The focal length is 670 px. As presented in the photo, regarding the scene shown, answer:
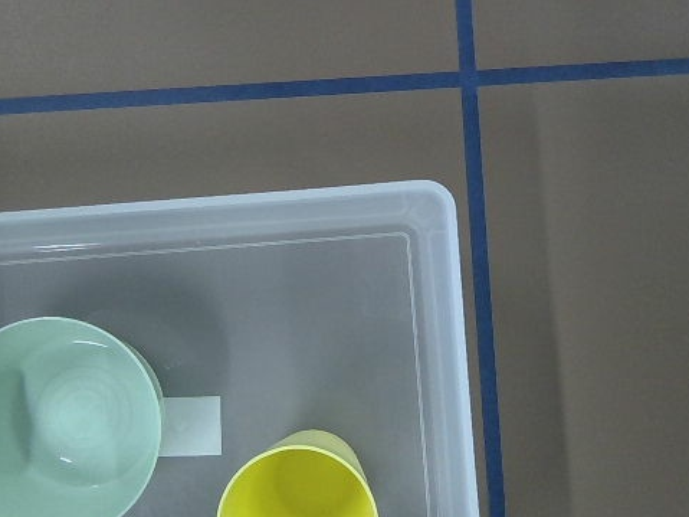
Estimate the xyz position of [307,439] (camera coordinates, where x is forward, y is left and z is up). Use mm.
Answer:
(350, 19, -95)

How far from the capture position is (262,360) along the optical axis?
40.3 centimetres

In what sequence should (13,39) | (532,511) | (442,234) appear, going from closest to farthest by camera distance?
(442,234)
(532,511)
(13,39)

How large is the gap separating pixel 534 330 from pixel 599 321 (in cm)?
3.9

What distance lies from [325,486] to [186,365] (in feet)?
0.36

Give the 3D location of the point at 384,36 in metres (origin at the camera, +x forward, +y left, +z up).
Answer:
(0.409, -0.025, 0.136)

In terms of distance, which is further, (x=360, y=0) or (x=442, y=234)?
(x=360, y=0)

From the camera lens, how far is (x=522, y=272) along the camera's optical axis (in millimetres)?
400

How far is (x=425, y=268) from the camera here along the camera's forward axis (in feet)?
1.31

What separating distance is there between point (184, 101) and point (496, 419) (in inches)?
10.61

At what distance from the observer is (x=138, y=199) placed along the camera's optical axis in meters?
0.41

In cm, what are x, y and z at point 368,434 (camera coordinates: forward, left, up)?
(39.8, -1.5, -10.4)

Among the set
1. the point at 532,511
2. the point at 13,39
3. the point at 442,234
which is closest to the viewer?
the point at 442,234

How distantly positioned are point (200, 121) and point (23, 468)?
22.6cm

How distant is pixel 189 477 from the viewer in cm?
40.1

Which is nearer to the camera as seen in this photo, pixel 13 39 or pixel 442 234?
pixel 442 234

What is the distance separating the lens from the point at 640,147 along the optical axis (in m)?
0.40

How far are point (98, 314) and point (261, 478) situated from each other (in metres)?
0.14

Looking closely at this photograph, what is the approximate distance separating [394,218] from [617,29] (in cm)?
18.2

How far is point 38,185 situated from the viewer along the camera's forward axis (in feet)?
1.36

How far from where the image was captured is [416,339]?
39.9cm

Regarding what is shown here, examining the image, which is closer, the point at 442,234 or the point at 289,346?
the point at 442,234

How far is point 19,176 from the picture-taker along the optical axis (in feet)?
1.36
